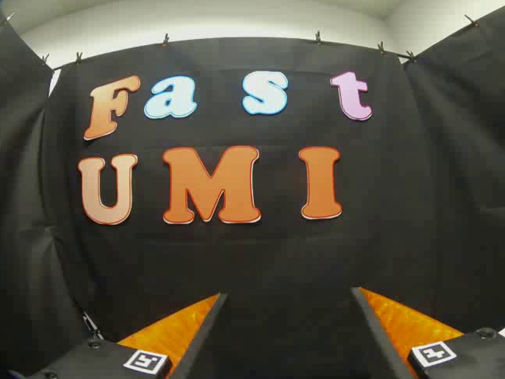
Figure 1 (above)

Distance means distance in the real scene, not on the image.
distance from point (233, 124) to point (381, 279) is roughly 97.0 centimeters
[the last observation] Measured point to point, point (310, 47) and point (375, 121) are 58.2 centimeters apart.
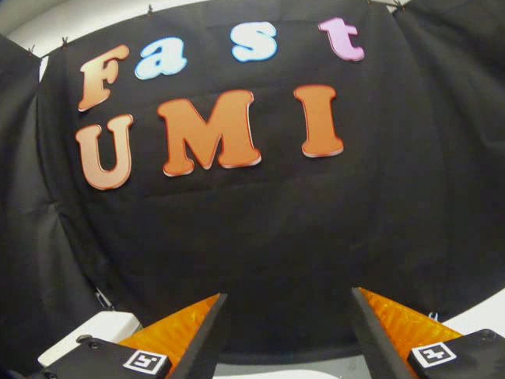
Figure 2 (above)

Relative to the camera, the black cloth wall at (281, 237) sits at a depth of 94.8 centimeters.
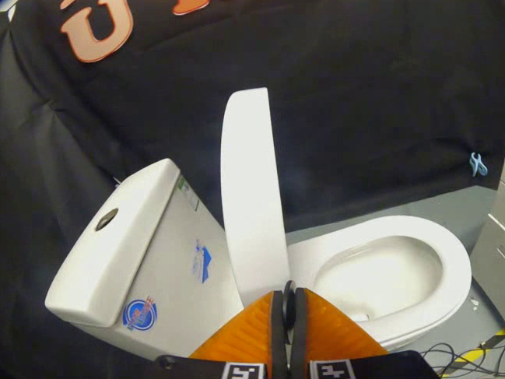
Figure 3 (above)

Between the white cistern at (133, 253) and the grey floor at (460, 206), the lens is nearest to the white cistern.
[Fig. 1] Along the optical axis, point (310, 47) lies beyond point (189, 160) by 15.3 centimeters.
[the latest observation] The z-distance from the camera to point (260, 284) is 14.3 centimeters.
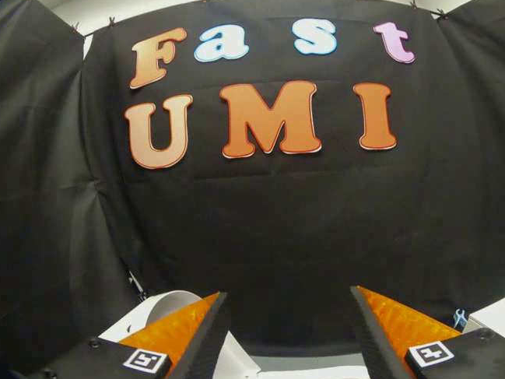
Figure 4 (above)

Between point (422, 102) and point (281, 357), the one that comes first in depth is point (422, 102).
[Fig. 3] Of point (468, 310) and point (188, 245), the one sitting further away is point (468, 310).
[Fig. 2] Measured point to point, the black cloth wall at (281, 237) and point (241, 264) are 20.2 centimeters apart.
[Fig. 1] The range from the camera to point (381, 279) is 91.2 centimeters.
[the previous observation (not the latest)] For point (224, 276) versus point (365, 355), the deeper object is point (224, 276).
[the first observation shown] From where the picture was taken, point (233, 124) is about 101.1 centimeters away.
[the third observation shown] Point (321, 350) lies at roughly 7.7 centimeters from the camera.
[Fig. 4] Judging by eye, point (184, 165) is 100.5 centimeters from the camera.
